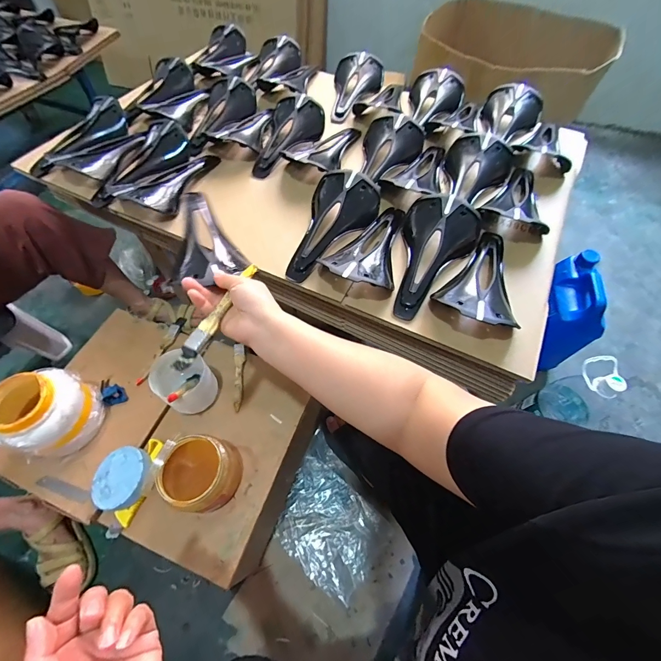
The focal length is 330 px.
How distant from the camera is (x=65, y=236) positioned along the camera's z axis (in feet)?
2.159

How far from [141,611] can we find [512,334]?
21.17 inches

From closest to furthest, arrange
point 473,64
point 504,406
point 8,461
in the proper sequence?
point 8,461
point 504,406
point 473,64

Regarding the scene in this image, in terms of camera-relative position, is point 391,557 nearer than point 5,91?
Yes

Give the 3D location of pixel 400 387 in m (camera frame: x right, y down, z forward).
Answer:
(0.069, 0.056, 0.321)

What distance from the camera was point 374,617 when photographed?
655mm

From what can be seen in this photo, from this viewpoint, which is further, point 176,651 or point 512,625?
point 176,651

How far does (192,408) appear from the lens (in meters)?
0.571

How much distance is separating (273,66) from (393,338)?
0.807 meters

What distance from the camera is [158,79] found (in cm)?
81.9

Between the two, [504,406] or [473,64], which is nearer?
[504,406]

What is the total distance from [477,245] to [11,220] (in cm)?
84.5

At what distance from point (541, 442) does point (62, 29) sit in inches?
71.31

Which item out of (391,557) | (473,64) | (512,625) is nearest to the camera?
(512,625)

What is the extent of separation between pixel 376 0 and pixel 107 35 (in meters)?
1.121

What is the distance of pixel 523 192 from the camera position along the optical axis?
0.625m

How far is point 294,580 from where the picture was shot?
694 millimetres

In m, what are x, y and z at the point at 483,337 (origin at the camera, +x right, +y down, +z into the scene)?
(0.235, 0.011, 0.501)

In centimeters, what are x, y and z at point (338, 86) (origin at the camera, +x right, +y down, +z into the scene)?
(2.0, -62.7, 83.9)

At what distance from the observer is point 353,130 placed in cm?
76.8

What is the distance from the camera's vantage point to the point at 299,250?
562mm

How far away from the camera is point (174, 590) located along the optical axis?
2.236 feet

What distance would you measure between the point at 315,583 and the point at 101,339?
0.682m
